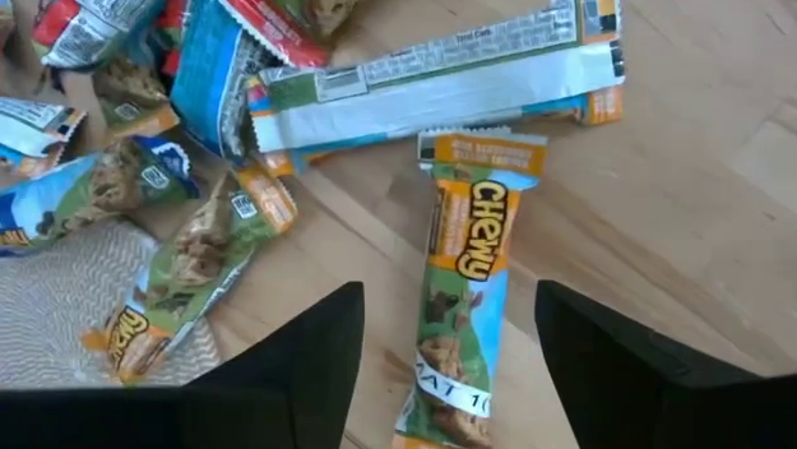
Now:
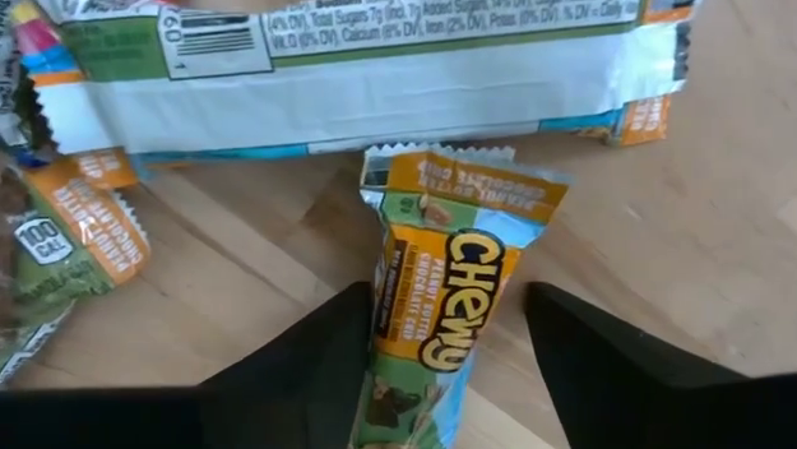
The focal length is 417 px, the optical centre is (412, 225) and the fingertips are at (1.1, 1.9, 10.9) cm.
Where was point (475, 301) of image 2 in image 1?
[491, 227]
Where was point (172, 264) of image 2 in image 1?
[307, 228]
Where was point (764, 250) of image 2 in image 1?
[725, 197]
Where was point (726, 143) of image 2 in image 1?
[672, 117]
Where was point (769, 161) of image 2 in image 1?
[709, 127]
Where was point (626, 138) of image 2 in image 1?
[593, 118]
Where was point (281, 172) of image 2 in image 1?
[374, 162]
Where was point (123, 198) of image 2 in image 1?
[284, 185]
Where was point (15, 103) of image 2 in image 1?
[239, 132]
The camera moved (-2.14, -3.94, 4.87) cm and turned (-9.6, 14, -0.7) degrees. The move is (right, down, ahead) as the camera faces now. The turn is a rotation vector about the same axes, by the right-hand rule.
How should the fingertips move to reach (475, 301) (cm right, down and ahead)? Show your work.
Same point in image 1: (491, 227)
Lens distortion: small
Corrected for the turn = (491, 227) rotated by (9.6, -14, 0.7) degrees = (389, 157)
Parallax in y = 157 - 301 = -144 px
Pixels from centre = 157 - 225 = -68 px
Depth = (focal length · move down - pixels from centre · move ahead) / parallax = (417 · (-3.94) - (-68) · 4.87) / (-144) = (-1642.98 - (-331.16)) / (-144) = -1311.82 / (-144) = 9.1 cm
Right of the camera = (x - centre x) · depth / focal length = (475 - 412) · 9.1 / 417 = 1.4 cm
Down from the camera = (y - centre y) · depth / focal length = (301 - 225) · 9.1 / 417 = 1.7 cm
From the fingertips = (right, down, depth) - fingertips = (1.4, 1.7, 9.1) - (1.1, 1.9, 10.9) = (0.3, -0.2, -1.8) cm
Between the fingers? yes
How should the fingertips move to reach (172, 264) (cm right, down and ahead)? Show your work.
Same point in image 1: (307, 228)
Lens distortion: small
Corrected for the turn = (307, 228) rotated by (9.6, -14, 0.7) degrees = (187, 152)
Parallax in y = 152 - 264 = -112 px
Pixels from centre = 152 - 225 = -73 px
Depth = (focal length · move down - pixels from centre · move ahead) / parallax = (417 · (-3.94) - (-73) · 4.87) / (-112) = (-1642.98 - (-355.51)) / (-112) = -1287.47 / (-112) = 11.5 cm
Right of the camera = (x - centre x) · depth / focal length = (172 - 412) · 11.5 / 417 = -6.6 cm
Down from the camera = (y - centre y) · depth / focal length = (264 - 225) · 11.5 / 417 = 1.1 cm
From the fingertips = (right, down, depth) - fingertips = (-6.6, 1.1, 11.5) - (1.1, 1.9, 10.9) = (-7.7, -0.8, 0.6) cm
Between the fingers? no
